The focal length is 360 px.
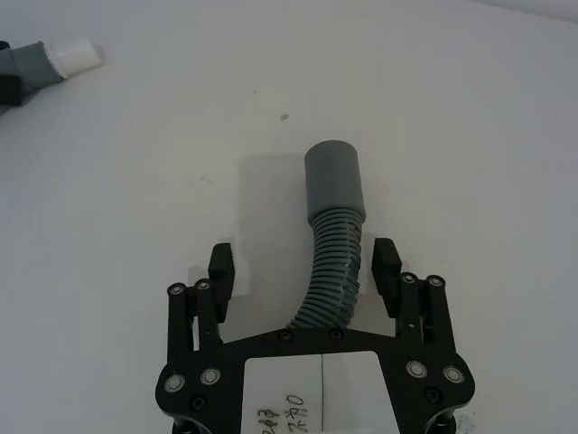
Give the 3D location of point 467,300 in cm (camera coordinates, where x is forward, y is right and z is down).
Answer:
(14.8, 7.4, 3.5)

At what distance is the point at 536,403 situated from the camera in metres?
0.131

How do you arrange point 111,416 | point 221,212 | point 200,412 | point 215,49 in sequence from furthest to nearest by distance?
point 215,49 → point 221,212 → point 111,416 → point 200,412

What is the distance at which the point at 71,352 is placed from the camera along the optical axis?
15.0 cm

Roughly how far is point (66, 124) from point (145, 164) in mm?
63

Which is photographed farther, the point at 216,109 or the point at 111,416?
the point at 216,109

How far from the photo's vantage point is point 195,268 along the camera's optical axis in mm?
163

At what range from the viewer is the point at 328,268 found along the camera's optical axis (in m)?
0.147

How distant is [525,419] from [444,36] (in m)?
0.208

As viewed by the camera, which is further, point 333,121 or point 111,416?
point 333,121

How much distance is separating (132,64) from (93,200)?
100mm

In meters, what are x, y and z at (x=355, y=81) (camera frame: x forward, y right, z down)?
(0.206, 0.038, -0.079)

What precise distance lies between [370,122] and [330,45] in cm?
6.5

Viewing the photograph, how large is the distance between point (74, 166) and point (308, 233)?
0.135 metres

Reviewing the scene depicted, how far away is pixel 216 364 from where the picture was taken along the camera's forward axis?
4.29 inches

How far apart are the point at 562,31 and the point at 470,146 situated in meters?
0.113

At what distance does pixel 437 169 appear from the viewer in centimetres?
17.8

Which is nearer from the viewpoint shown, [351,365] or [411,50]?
[351,365]

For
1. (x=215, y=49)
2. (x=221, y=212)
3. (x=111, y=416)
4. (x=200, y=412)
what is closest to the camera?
(x=200, y=412)

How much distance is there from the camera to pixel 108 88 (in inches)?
8.61

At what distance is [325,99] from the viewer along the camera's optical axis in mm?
202

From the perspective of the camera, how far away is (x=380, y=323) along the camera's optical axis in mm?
152

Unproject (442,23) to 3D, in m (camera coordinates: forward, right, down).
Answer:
(0.225, 0.097, -0.124)
